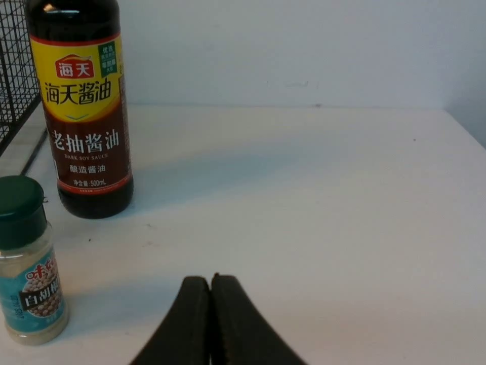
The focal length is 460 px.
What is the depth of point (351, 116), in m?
0.574
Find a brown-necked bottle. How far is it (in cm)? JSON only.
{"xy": [84, 116], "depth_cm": 33.7}
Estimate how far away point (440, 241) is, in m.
0.381
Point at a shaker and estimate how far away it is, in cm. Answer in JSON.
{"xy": [24, 263], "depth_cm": 24.7}
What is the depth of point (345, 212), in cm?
41.2
